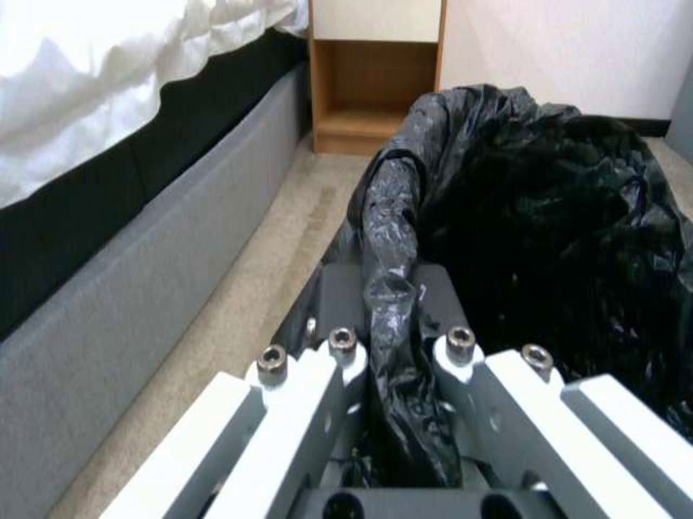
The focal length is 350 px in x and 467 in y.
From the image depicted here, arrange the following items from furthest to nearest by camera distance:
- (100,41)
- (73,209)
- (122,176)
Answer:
(122,176)
(73,209)
(100,41)

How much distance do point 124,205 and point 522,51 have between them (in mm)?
1320

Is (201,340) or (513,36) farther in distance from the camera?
(513,36)

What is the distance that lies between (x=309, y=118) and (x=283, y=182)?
0.362 m

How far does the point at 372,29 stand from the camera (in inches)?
40.32

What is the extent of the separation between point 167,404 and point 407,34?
0.922 meters

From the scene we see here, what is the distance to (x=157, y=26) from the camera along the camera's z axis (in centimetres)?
43.6

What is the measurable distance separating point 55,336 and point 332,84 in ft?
3.613

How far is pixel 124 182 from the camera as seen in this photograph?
1.671ft

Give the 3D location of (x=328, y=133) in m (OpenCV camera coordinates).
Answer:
(-0.061, -0.313, 1.198)

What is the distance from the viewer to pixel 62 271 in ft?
1.378

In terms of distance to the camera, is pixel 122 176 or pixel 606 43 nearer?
pixel 122 176

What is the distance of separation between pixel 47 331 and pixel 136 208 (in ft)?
0.597

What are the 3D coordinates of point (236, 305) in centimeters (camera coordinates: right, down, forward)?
(-21.9, 7.3, 70.2)

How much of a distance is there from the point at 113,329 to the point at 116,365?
0.041 meters

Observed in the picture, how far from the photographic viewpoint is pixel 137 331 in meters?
0.529

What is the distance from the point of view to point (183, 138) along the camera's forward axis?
636 millimetres

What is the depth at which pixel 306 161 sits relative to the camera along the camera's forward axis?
117.2 centimetres

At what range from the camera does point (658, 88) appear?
4.013 feet

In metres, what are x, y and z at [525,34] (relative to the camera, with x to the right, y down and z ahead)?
(0.636, -0.591, 1.245)

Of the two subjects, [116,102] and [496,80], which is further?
[496,80]

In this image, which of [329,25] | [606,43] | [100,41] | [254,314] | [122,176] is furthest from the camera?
[606,43]

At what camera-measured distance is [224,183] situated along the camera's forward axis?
2.396 ft
